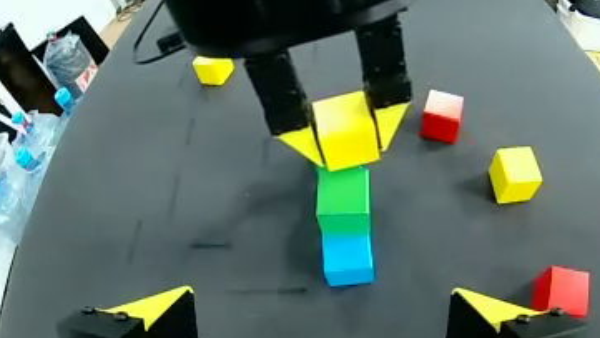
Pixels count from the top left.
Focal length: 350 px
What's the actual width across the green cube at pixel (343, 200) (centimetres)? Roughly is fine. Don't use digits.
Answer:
Three centimetres
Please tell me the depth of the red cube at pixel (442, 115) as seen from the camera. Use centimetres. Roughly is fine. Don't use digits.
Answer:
Twenty-six centimetres
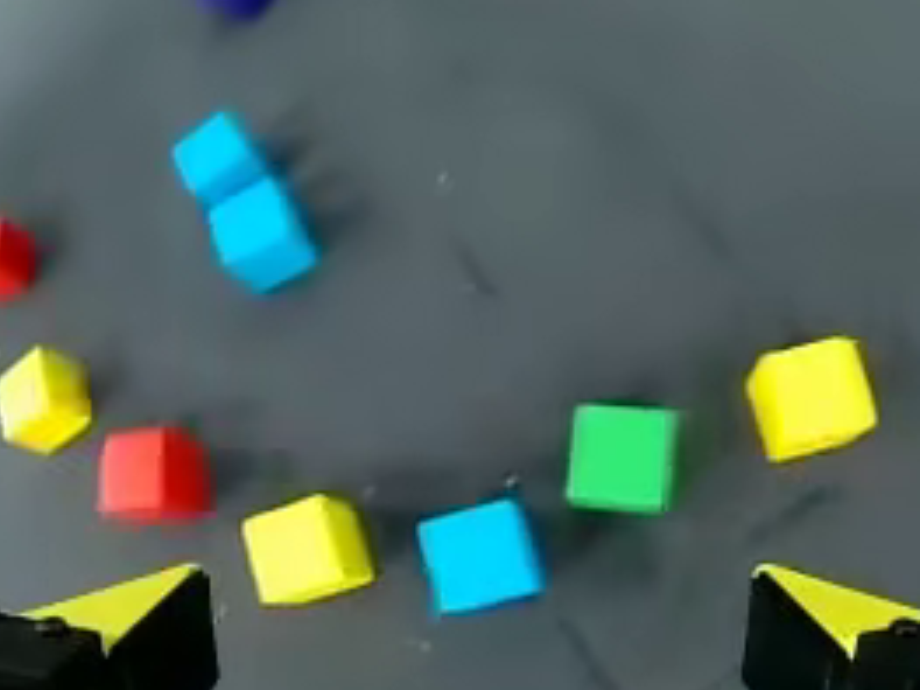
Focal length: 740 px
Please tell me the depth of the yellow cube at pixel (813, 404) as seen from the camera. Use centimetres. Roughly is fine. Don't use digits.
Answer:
Twenty-two centimetres
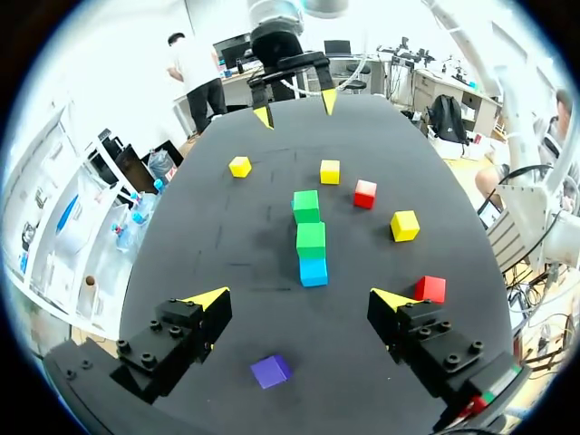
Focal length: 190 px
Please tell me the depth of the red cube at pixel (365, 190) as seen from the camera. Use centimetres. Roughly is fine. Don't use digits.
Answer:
Twenty-six centimetres
